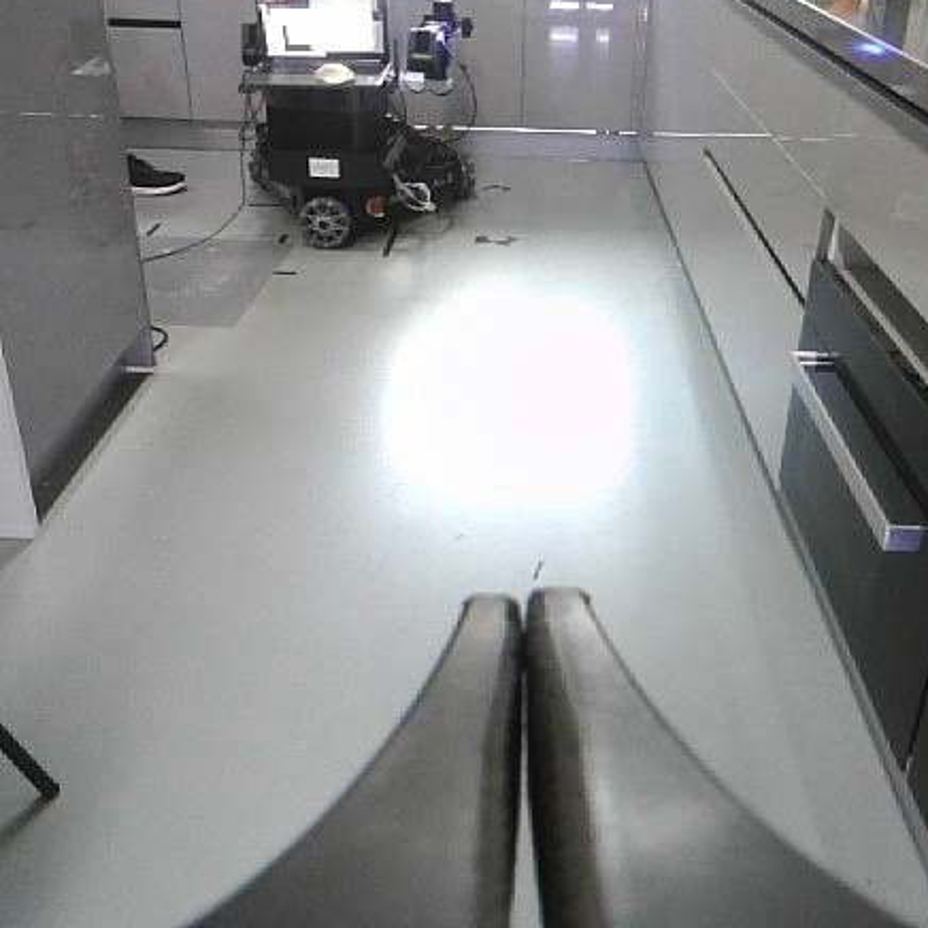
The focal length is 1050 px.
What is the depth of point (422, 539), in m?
1.717
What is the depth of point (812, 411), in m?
1.409
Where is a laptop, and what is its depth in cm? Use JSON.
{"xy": [320, 18], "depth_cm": 288.4}
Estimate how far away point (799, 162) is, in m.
1.577
